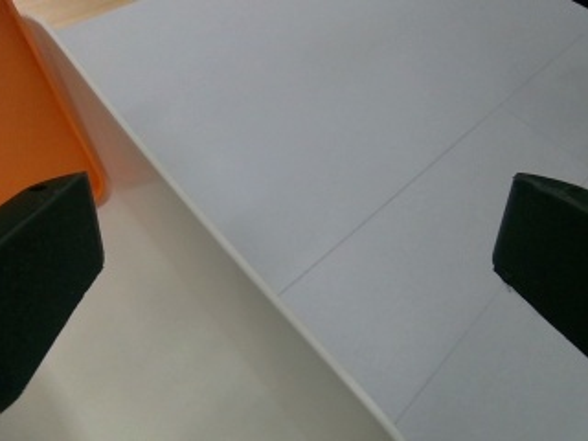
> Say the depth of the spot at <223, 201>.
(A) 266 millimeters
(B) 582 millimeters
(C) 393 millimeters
(A)
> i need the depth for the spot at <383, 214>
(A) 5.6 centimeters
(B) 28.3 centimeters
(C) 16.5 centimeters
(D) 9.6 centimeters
(B)
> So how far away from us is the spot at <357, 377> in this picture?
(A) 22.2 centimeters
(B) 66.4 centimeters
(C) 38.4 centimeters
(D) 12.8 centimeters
(A)
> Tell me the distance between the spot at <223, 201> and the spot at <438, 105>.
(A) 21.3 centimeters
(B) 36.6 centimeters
(A)
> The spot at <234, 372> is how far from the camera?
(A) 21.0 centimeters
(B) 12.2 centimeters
(A)
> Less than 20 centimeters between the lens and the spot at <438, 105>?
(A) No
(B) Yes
(A)
